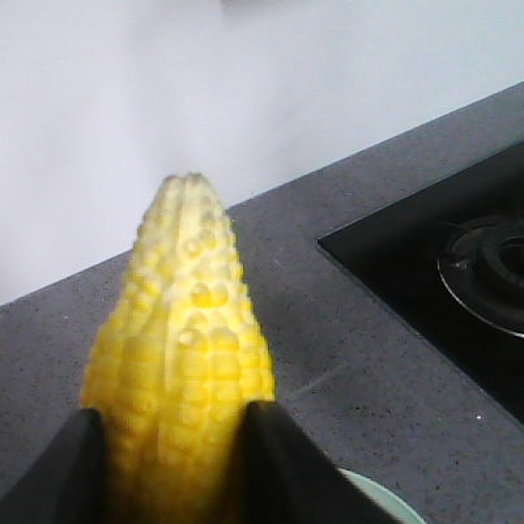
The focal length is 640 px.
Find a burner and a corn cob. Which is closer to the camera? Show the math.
Burner: at (522, 275), depth ≈ 66.3 cm
Corn cob: at (179, 360), depth ≈ 10.6 cm
Depths: 10.6 < 66.3
Answer: corn cob
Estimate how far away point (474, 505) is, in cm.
53.2
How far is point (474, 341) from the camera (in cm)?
64.0
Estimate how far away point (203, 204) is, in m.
0.124
